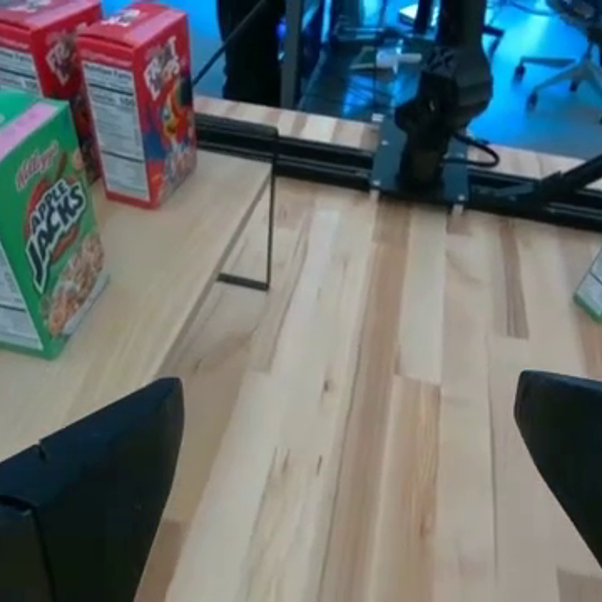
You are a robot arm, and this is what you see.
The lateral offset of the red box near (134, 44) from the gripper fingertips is 10.8 centimeters to the left.
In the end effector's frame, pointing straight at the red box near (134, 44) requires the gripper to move up.
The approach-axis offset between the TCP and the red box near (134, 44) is 25.5 centimeters.
